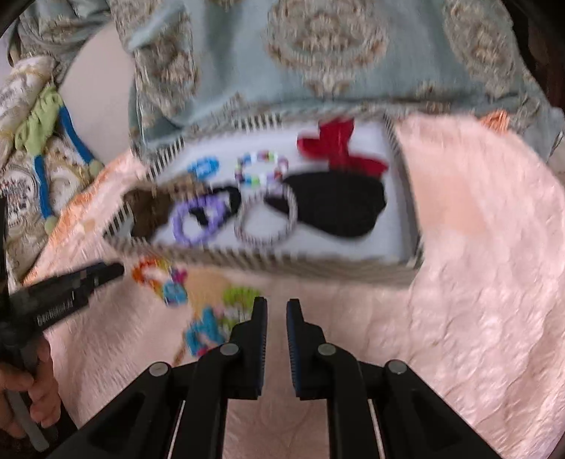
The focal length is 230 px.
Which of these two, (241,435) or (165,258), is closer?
(241,435)

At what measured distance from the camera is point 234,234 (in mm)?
214

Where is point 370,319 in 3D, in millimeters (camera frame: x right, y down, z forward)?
(58, 58, 133)

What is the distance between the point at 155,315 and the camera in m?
0.17

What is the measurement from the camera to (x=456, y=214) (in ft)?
0.55

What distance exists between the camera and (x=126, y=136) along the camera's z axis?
552 mm

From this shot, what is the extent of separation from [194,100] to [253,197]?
312 mm

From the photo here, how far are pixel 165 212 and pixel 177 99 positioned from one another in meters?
0.30

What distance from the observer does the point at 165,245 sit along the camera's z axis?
0.576 feet

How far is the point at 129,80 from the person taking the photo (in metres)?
0.41

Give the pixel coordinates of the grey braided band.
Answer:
(267, 219)

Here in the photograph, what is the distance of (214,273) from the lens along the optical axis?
7.43 inches

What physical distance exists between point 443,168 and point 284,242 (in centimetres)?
20.4

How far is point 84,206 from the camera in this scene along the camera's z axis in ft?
1.33

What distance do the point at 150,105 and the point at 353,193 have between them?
0.47 m

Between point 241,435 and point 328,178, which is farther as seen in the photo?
point 328,178

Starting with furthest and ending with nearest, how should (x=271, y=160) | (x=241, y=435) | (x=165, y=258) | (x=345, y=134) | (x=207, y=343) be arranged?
(x=271, y=160), (x=345, y=134), (x=165, y=258), (x=207, y=343), (x=241, y=435)

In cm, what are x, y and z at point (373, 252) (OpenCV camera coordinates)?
(7.0, 1.7, 16.6)
